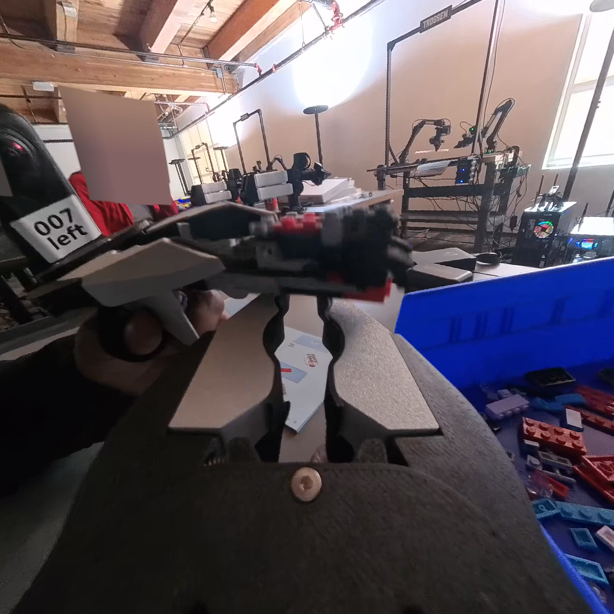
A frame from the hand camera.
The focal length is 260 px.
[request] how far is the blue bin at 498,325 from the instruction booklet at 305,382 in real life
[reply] 0.185 m
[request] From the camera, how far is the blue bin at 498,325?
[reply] 0.221 m
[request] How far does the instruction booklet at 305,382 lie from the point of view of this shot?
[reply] 0.274 m
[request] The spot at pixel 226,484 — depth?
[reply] 0.050 m
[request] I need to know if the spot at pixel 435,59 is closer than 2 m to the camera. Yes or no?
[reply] No
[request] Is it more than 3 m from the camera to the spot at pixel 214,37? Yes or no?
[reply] Yes
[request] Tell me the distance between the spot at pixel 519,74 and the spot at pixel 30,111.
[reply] 7.892 m
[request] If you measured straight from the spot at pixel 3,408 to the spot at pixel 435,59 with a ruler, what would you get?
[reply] 4.297 m
